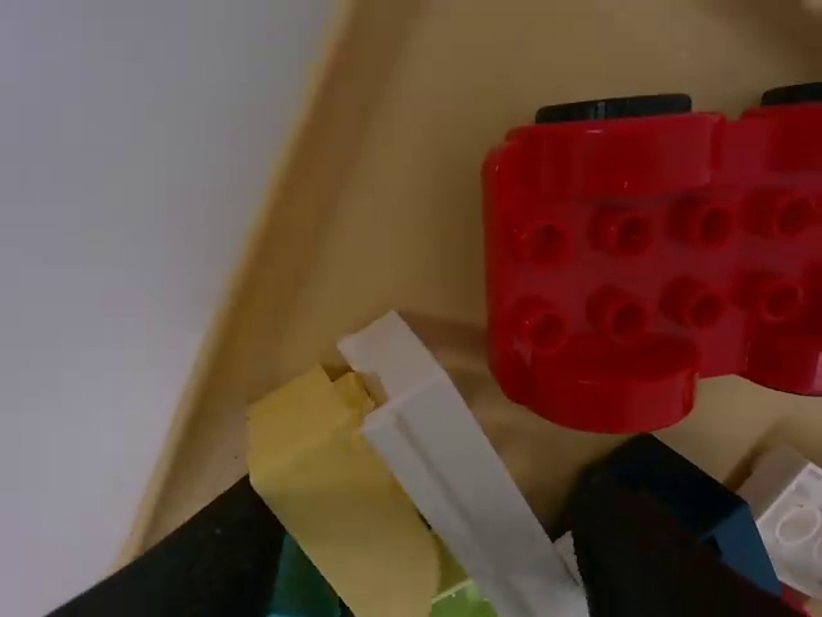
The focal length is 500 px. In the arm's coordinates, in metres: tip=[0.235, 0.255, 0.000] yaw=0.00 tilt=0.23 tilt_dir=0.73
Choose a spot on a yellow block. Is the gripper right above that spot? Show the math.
Yellow block: at (317, 474)
Where the gripper would land: (424, 495)
Offset right in the image ≈ -0.019 m
Offset up in the image ≈ 0.010 m
Image right, in the arm's axes = (cos(yaw), sin(yaw)) = (cos(0.00), sin(0.00)) = (1.000, 0.000)
Image up, in the arm's axes = (-sin(yaw), cos(yaw)) = (0.000, 1.000)
Move = offset right * image right + offset up * image up = -0.019 * (1.000, 0.000) + 0.010 * (0.000, 1.000) = (-0.019, 0.010) m
Target = tip + move = (0.235, 0.255) + (-0.019, 0.010) = (0.216, 0.265) m
Distance to move = sqrt((-0.019)^2 + 0.010^2) = 0.021 m
Lined up (within 0.02 m)? 0.021 >= 0.02, so no
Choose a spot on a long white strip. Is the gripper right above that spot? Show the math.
Long white strip: at (427, 433)
Where the gripper would land: (424, 495)
Offset right in the image ≈ -0.001 m
Offset up in the image ≈ 0.020 m
Image right, in the arm's axes = (cos(yaw), sin(yaw)) = (cos(0.00), sin(0.00)) = (1.000, 0.000)
Image up, in the arm's axes = (-sin(yaw), cos(yaw)) = (0.000, 1.000)
Move = offset right * image right + offset up * image up = -0.001 * (1.000, 0.000) + 0.020 * (0.000, 1.000) = (-0.001, 0.020) m
Target = tip + move = (0.235, 0.255) + (-0.001, 0.020) = (0.234, 0.275) m
Distance to move = sqrt((-0.001)^2 + 0.020^2) = 0.02002 m
Lined up (within 0.02 m)? 0.02002 >= 0.02, so no
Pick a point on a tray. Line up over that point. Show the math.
Tray: at (369, 230)
Where the gripper would land: (424, 495)
Offset right in the image ≈ -0.007 m
Offset up in the image ≈ 0.047 m
Image right, in the arm's axes = (cos(yaw), sin(yaw)) = (cos(0.00), sin(0.00)) = (1.000, 0.000)
Image up, in the arm's axes = (-sin(yaw), cos(yaw)) = (0.000, 1.000)
Move = offset right * image right + offset up * image up = -0.007 * (1.000, 0.000) + 0.047 * (0.000, 1.000) = (-0.007, 0.047) m
Target = tip + move = (0.235, 0.255) + (-0.007, 0.047) = (0.228, 0.302) m
Distance to move = sqrt((-0.007)^2 + 0.047^2) = 0.048 m
Lined up before the move (within 0.02 m)? 0.048 >= 0.02, so no
